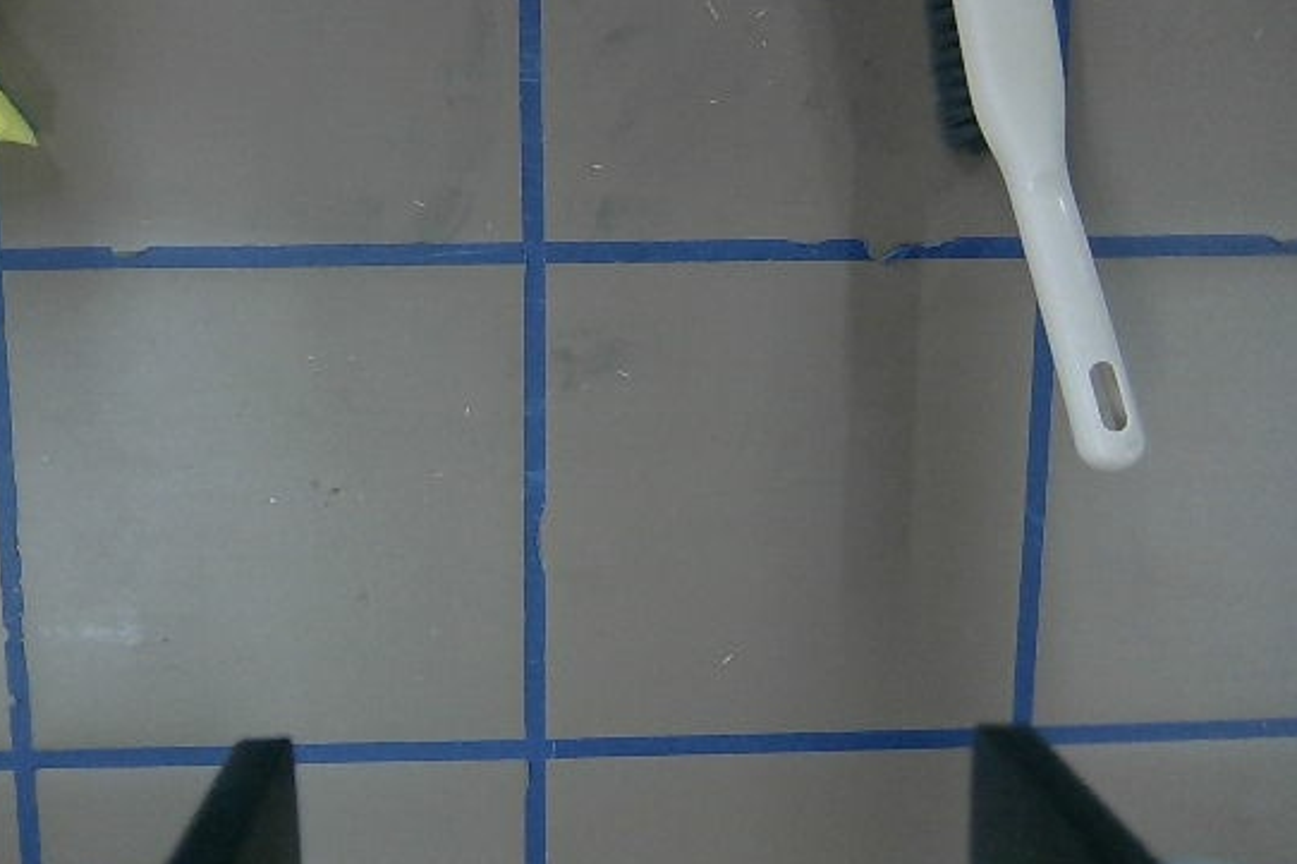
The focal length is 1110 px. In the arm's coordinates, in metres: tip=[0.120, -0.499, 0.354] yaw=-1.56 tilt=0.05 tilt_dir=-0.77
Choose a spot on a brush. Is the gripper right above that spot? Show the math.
Brush: at (999, 68)
Where the gripper would land: (547, 432)
Offset right in the picture: about 0.185 m
Offset up in the picture: about 0.152 m
Picture right, in the arm's axes = (cos(yaw), sin(yaw)) = (cos(-1.56), sin(-1.56)) = (0.011, -1.000)
Picture up, in the arm's axes = (-sin(yaw), cos(yaw)) = (1.000, 0.011)
Move = offset right * picture right + offset up * picture up = 0.185 * (0.011, -1.000) + 0.152 * (1.000, 0.011) = (0.154, -0.183) m
Goal = tip + move = (0.120, -0.499) + (0.154, -0.183) = (0.274, -0.682) m
Distance to move = sqrt(0.154^2 + (-0.183)^2) = 0.239 m
Lined up (within 0.02 m)? 0.239 >= 0.02, so no
